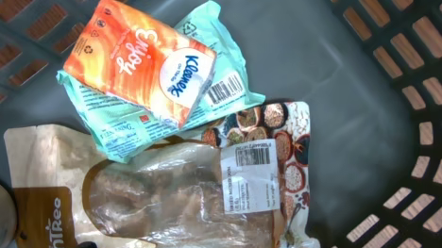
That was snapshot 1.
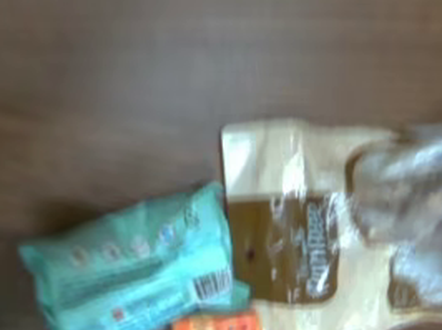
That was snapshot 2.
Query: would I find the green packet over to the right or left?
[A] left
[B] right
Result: A
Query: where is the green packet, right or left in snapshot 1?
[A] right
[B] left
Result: B
